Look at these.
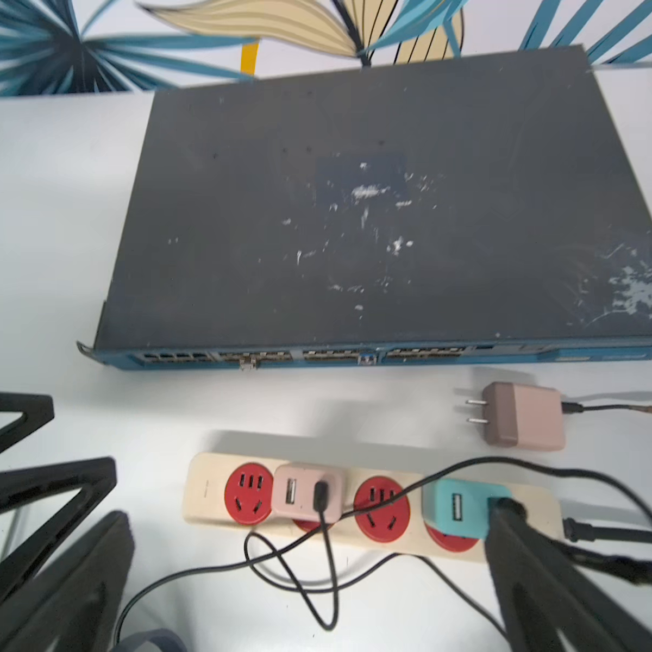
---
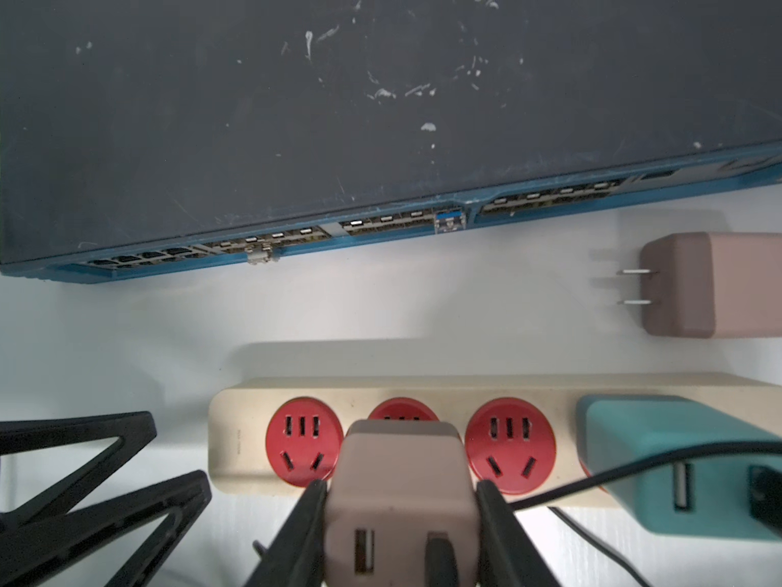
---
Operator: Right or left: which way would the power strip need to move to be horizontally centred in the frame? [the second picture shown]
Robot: left
